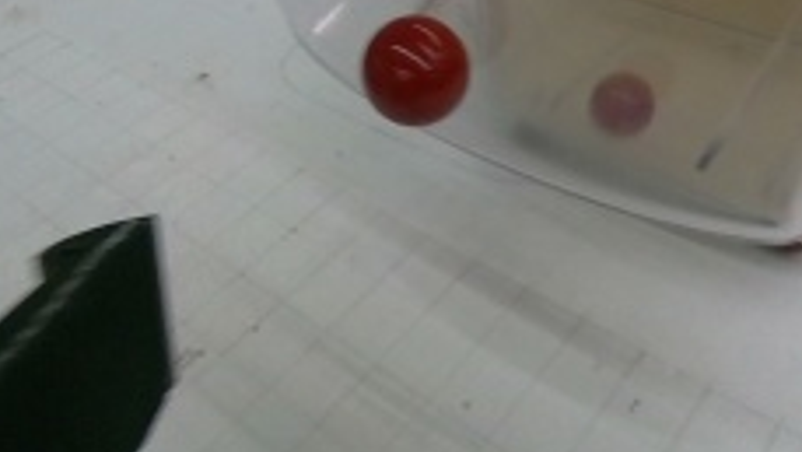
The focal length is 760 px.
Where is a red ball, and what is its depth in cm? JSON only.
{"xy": [415, 68], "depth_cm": 11.7}
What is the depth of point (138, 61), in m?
0.337
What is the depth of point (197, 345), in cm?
22.4
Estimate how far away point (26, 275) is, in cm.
25.0
